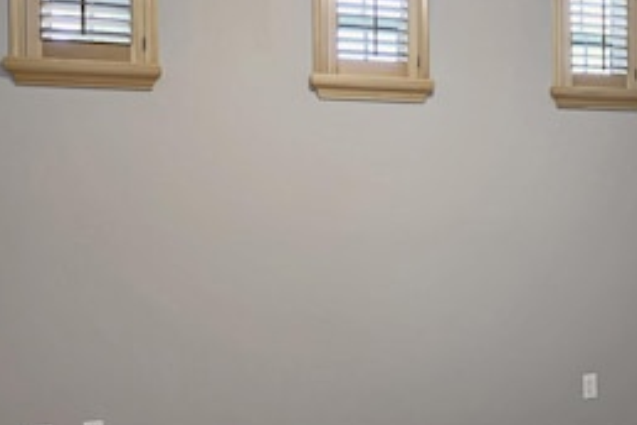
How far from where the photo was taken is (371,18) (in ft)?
10.8

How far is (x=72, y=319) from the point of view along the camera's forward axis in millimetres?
3128

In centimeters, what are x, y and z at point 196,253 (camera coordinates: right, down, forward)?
(-46, 17, 319)

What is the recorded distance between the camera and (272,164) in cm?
323

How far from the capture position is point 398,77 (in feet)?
10.7

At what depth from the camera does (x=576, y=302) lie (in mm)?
3390

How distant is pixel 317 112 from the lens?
3.26 m

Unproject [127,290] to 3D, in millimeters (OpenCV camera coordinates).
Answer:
(-719, 319, 3151)

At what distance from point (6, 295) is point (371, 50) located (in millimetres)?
1735

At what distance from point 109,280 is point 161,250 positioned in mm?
221

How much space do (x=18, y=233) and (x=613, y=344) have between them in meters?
2.63

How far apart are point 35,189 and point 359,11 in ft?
4.83

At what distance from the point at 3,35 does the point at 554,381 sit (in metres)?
2.70

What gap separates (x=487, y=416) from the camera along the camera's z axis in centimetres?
332

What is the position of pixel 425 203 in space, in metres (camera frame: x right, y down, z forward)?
(0.50, -0.04, 3.31)

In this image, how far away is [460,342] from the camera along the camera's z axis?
10.9 ft

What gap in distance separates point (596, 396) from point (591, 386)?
0.20 feet

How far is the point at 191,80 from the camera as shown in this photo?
3.19 meters
